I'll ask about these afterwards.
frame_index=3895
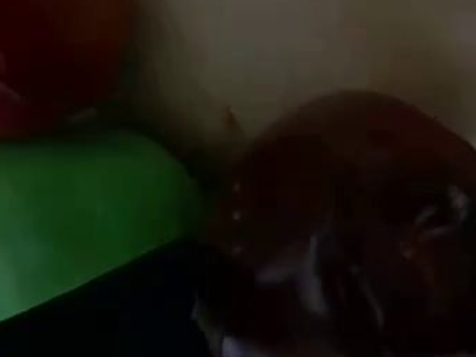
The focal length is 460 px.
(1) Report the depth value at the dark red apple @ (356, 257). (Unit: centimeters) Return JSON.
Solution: {"value_cm": 8.3}
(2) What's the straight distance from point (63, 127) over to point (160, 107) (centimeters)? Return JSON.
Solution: {"value_cm": 3.0}
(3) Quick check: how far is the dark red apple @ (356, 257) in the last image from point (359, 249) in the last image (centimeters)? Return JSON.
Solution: {"value_cm": 0.2}
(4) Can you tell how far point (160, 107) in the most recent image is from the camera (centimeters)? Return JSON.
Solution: {"value_cm": 15.4}
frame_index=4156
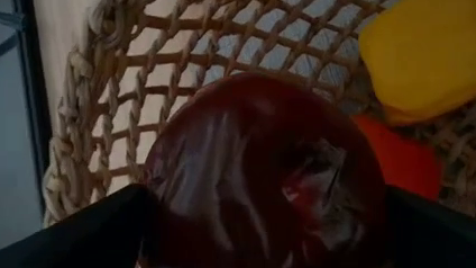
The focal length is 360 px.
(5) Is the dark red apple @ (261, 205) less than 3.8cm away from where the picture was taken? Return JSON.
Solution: {"value": false}
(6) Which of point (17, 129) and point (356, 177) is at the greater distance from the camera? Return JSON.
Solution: {"value": "point (17, 129)"}
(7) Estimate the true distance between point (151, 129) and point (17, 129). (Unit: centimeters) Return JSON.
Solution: {"value_cm": 211.5}
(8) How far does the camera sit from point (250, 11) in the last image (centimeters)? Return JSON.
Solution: {"value_cm": 23.5}
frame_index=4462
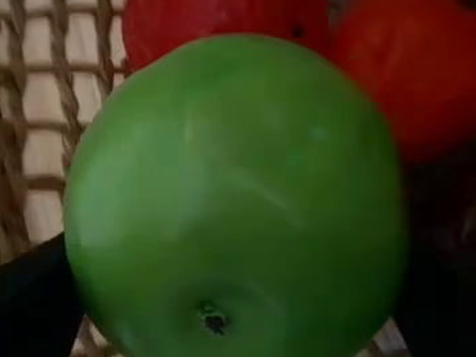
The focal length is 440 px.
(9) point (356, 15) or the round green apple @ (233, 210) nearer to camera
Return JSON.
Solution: {"value": "round green apple @ (233, 210)"}
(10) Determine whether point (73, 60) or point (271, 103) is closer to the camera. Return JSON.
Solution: {"value": "point (271, 103)"}
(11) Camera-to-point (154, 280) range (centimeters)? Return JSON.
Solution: {"value_cm": 7.6}
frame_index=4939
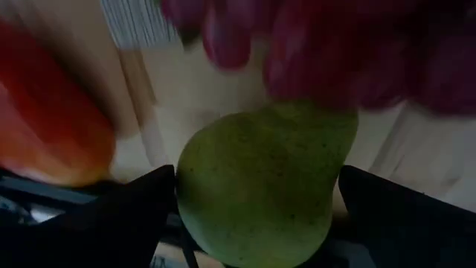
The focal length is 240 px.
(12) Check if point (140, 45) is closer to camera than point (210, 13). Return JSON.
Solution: {"value": false}
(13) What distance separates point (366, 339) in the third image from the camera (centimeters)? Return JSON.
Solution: {"value_cm": 8.6}
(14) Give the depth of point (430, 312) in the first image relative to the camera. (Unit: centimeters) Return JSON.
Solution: {"value_cm": 8.1}
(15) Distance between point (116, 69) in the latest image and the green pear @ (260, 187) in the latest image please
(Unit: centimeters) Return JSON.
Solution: {"value_cm": 10.9}
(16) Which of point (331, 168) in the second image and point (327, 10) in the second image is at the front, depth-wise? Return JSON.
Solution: {"value": "point (331, 168) in the second image"}
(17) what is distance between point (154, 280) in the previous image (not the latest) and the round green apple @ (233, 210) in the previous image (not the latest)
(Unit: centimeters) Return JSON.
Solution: {"value_cm": 1.9}
